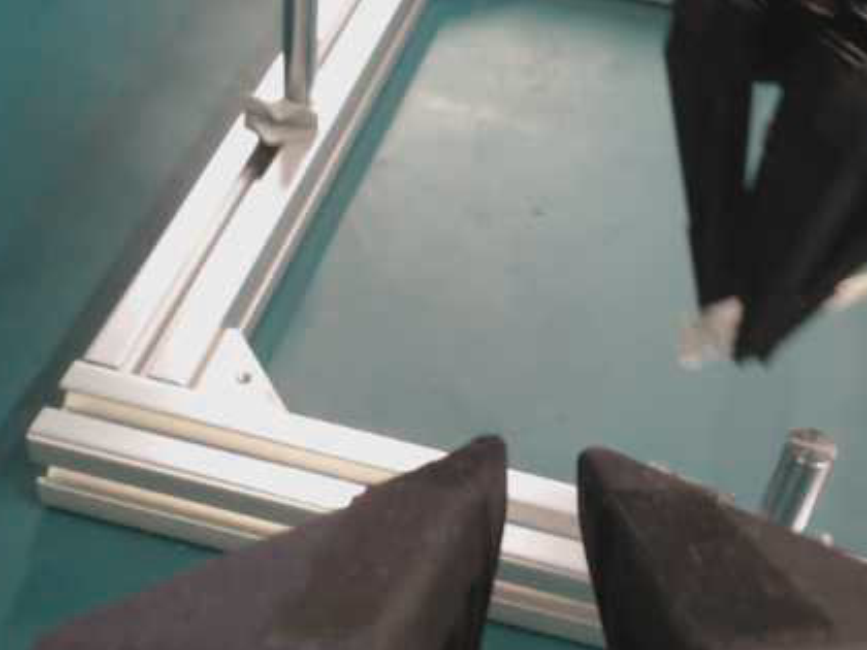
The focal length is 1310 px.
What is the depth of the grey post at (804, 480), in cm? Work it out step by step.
Actual size: about 1.2 cm
Endpoints: (775, 468), (823, 488)
Apparent size = sqrt((823 - 775)^2 + (488 - 468)^2) = 52 px
Distance from the camera = focal length * actual size / apparent size = 1310 * 1.2 / 52 = 30.2 cm
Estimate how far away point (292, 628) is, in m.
0.084
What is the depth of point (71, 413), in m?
0.356
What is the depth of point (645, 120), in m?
0.525
